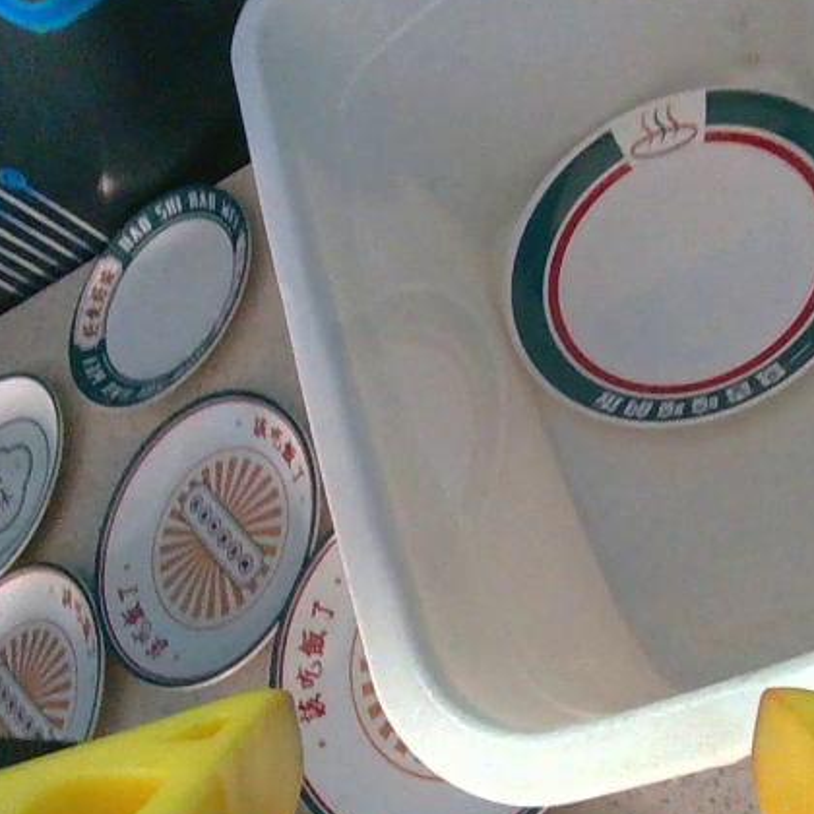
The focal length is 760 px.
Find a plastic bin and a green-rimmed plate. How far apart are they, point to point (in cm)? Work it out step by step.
Plastic bin: pixel (586, 594), depth ≈ 32.8 cm
Green-rimmed plate: pixel (156, 307), depth ≈ 56.0 cm
Offset in the image plane ≈ 34.1 cm
Depth offset = 56.0 - 32.8 = 23.2 cm
Distance = √(offset in the image plane² + depth offset²) = √(34.1² + 23.2²) = 41.2 cm
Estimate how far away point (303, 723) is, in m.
0.394
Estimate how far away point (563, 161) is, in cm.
40.7
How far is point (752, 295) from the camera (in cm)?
34.8
